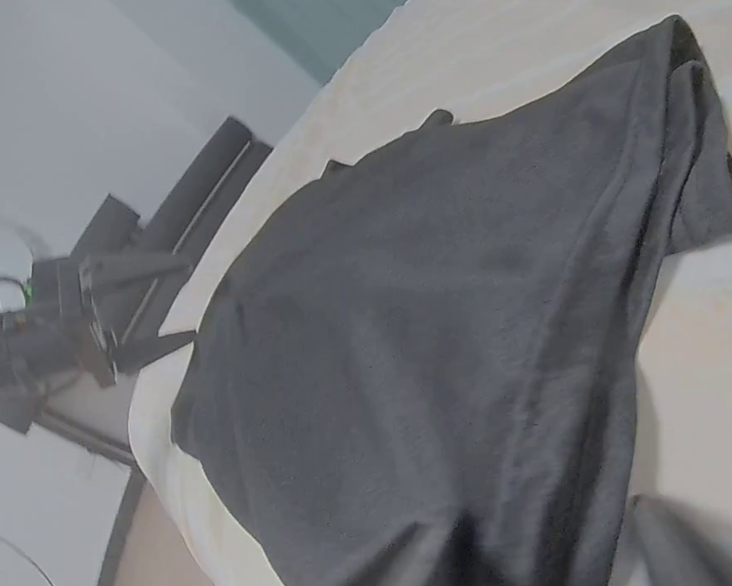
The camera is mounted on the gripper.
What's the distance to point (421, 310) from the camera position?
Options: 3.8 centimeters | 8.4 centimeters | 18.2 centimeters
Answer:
18.2 centimeters
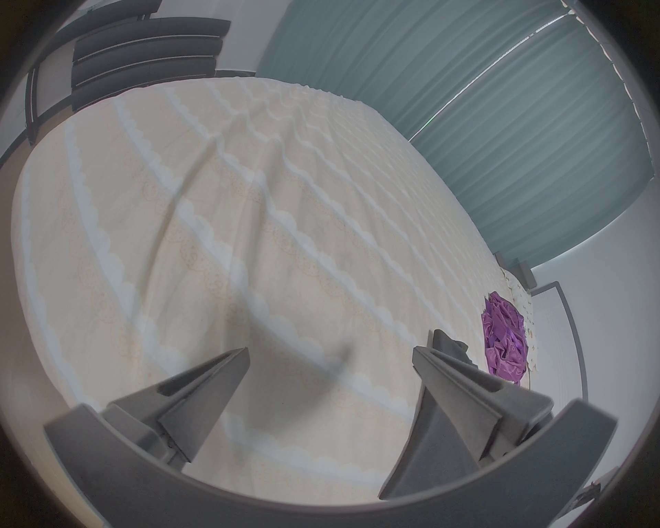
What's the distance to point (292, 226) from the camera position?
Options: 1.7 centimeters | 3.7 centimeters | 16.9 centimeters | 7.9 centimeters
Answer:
16.9 centimeters
